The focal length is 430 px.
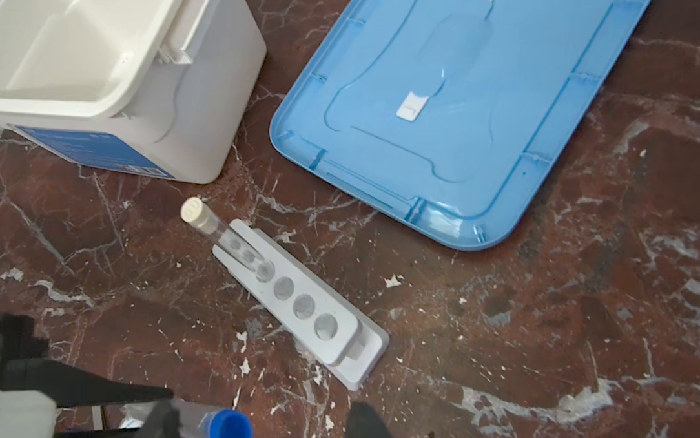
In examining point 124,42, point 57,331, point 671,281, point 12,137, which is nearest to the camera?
point 671,281

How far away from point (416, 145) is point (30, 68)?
49.0cm

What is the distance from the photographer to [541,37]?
410 millimetres

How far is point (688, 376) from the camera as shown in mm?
311

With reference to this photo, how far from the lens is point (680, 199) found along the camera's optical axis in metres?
0.344

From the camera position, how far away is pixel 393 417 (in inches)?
13.33

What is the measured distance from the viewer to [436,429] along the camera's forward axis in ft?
1.084

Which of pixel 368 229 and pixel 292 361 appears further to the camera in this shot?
pixel 368 229

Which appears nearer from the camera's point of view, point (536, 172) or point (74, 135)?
point (536, 172)

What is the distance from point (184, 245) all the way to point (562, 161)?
34.7 cm

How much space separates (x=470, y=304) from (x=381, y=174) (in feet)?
0.400

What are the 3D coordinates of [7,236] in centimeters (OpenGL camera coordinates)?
(-48.3, -2.7, -53.8)

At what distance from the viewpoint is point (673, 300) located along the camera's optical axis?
0.326 metres

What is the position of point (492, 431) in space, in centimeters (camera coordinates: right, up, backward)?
(8.5, -12.6, -32.2)

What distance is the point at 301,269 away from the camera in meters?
0.351

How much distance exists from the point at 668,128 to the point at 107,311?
1.682 feet

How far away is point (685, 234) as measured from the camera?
1.106ft

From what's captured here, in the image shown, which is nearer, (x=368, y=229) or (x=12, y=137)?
(x=368, y=229)

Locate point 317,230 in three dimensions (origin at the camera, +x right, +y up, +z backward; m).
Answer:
(-0.034, -0.010, -0.408)

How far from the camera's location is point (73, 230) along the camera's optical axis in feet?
1.646

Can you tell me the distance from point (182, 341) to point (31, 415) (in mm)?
276

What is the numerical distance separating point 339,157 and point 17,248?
1.506ft

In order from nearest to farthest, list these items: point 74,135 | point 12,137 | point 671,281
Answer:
1. point 671,281
2. point 74,135
3. point 12,137
